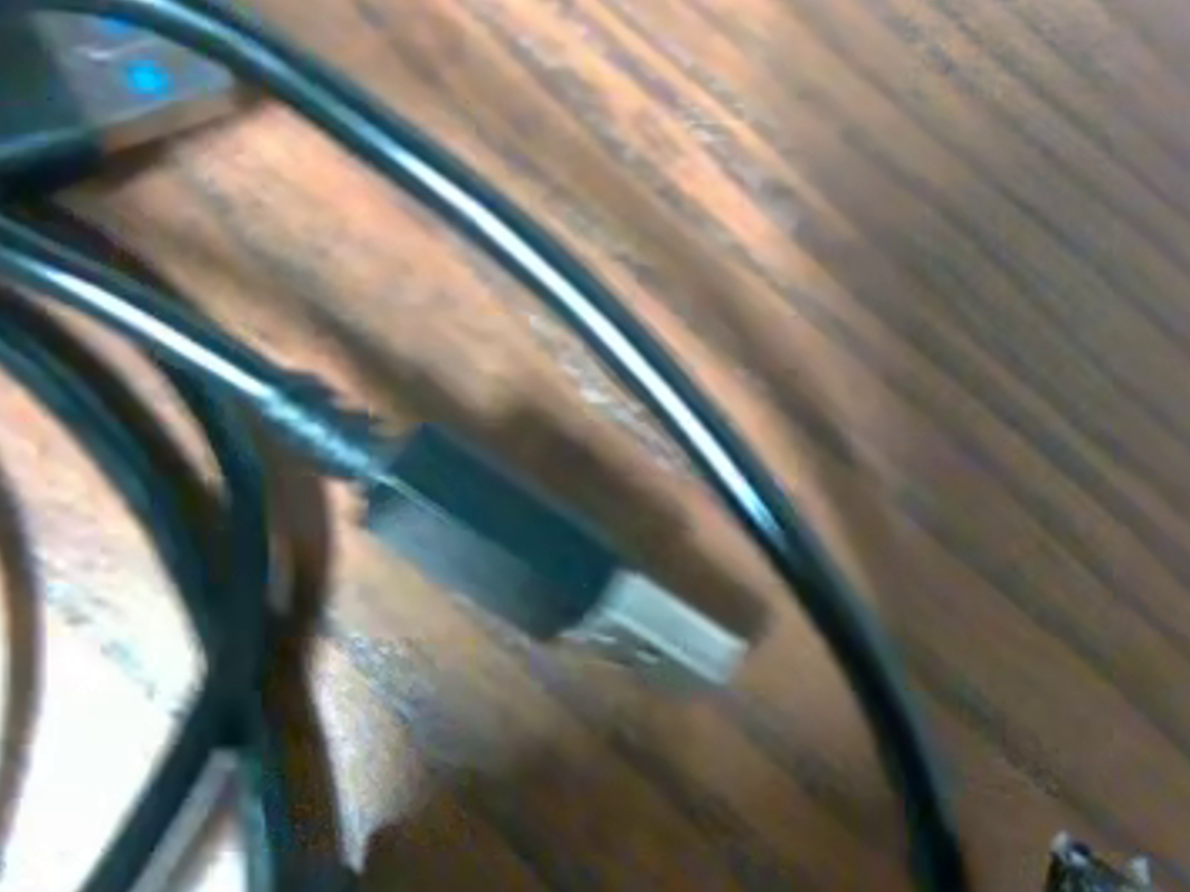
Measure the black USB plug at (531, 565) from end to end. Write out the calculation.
True size ≈ 3.6 cm
Edge pixels: (382, 466), (708, 683)
Size in pixels = √((708 − 382)² + (683 − 466)²) = 392 px
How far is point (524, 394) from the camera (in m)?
0.10
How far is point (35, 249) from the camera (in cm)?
8.9
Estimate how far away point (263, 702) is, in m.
0.10
